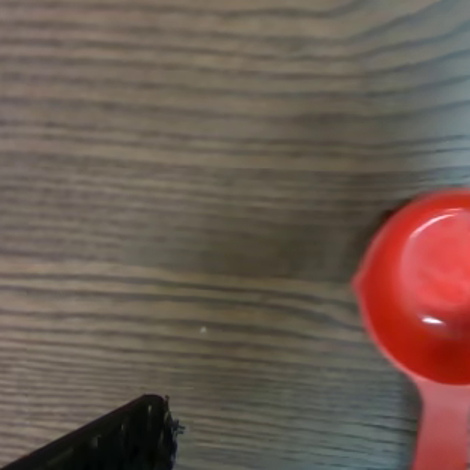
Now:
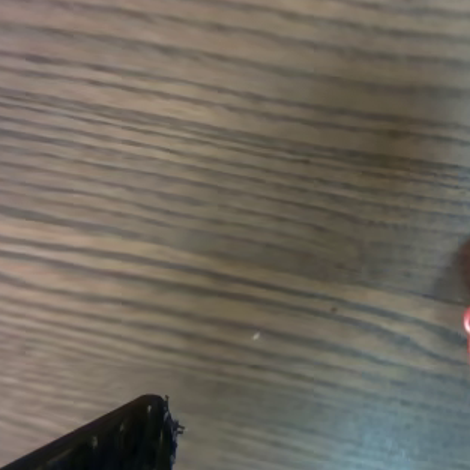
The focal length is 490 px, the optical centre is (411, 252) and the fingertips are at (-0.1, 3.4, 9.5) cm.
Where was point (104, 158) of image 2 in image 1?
[61, 197]
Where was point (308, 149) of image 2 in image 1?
[229, 173]
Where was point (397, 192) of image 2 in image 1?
[303, 199]
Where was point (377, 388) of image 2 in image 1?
[308, 360]
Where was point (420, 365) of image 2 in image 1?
[340, 337]
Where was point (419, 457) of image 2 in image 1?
[349, 413]
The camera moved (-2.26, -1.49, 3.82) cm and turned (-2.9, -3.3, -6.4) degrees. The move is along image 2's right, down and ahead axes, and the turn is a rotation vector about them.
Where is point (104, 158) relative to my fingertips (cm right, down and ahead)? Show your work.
In image 1: (61, 197)
Lens distortion: small
Without the rotation = (61, 197) rotated by (2.9, 3.3, 6.4) degrees = (108, 138)
Disparity in y = 138 - 158 = -20 px
Pixels from centre = 138 - 252 = -114 px
Depth = (focal length * move down - pixels from centre * move ahead) / disparity = (490 * (-1.49) - (-114) * 3.82) / (-20) = (-730.1 - (-435.48)) / (-20) = -294.62 / (-20) = 14.7 cm
Right of the camera = (x - centre x) * depth / focal length = (104 - 411) * 14.7 / 490 = -9.2 cm
Down from the camera = (y - centre y) * depth / focal length = (158 - 252) * 14.7 / 490 = -2.8 cm
Offset = (right, down, depth) - fingertips = (-9.2, -2.8, 14.7) - (-0.1, 3.4, 9.5) = (-9.1, -6.2, 5.2) cm
Would closing now pinch that exact spot? no
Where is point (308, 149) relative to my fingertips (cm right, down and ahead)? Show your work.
In image 1: (229, 173)
Lens distortion: small
Without the rotation = (229, 173) rotated by (2.9, 3.3, 6.4) degrees = (270, 131)
Disparity in x = 270 - 308 = -38 px
Pixels from centre = 270 - 411 = -141 px
Depth = (focal length * move right - pixels from centre * move ahead) / disparity = (490 * (-2.26) - (-141) * 3.82) / (-38) = (-1107.4 - (-538.62)) / (-38) = -568.78 / (-38) = 15.0 cm
Right of the camera = (x - centre x) * depth / focal length = (308 - 411) * 15.0 / 490 = -3.2 cm
Down from the camera = (y - centre y) * depth / focal length = (149 - 252) * 15.0 / 490 = -3.2 cm
Offset = (right, down, depth) - fingertips = (-3.2, -3.2, 15.0) - (-0.1, 3.4, 9.5) = (-3.1, -6.6, 5.5) cm
Would closing now pinch that exact spot? no
